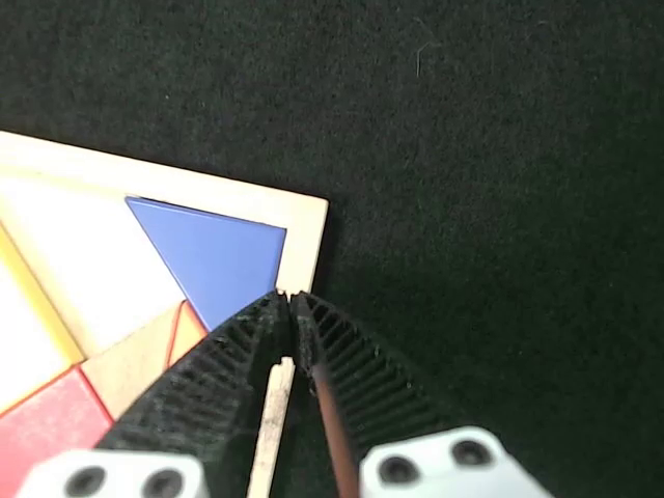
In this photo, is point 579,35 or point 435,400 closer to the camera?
point 435,400

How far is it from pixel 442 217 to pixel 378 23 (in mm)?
60

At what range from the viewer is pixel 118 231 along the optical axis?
0.458ft

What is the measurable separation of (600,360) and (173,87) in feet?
0.48

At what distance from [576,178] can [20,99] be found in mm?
167

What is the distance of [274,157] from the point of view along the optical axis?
0.460 feet

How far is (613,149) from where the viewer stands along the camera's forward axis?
5.40 inches

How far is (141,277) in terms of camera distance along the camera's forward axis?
0.14 metres

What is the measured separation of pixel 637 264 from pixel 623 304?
1.2 cm

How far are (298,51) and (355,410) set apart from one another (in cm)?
10.3

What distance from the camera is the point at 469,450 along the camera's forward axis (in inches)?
3.10

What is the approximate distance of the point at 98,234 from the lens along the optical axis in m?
0.14

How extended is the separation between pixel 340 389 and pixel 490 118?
0.09 m

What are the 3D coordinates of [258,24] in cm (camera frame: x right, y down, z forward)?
(-2.0, -6.5, 14.1)

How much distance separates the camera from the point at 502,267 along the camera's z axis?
137mm

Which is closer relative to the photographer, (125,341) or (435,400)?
(435,400)

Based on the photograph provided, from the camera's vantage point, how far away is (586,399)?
136 mm

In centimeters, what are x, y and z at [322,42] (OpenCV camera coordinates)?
(-0.1, -5.9, 14.0)

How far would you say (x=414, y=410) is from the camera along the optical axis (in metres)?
0.09

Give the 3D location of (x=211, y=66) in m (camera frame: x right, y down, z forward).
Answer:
(-0.034, -0.052, 0.141)
